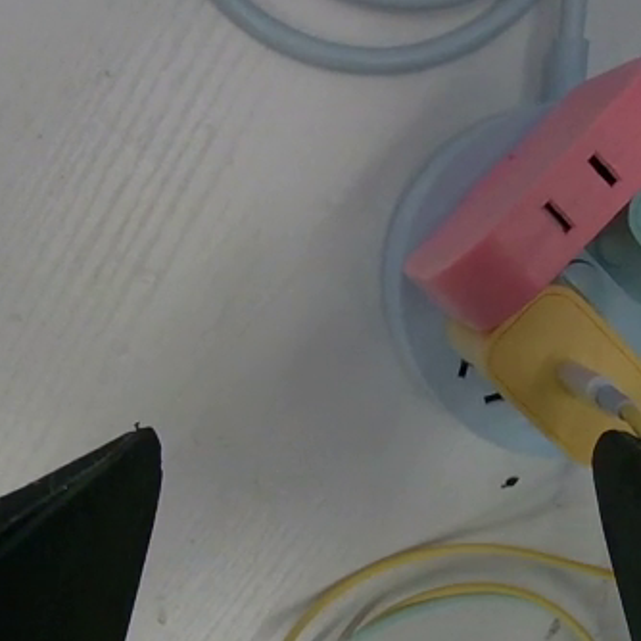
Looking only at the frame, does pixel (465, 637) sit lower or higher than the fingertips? lower
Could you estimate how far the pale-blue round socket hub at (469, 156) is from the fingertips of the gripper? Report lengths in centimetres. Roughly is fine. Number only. 11
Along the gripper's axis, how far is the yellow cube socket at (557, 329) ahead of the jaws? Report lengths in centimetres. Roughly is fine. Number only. 4
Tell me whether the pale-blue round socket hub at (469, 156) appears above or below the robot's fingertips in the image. above
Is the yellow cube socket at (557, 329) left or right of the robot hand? right
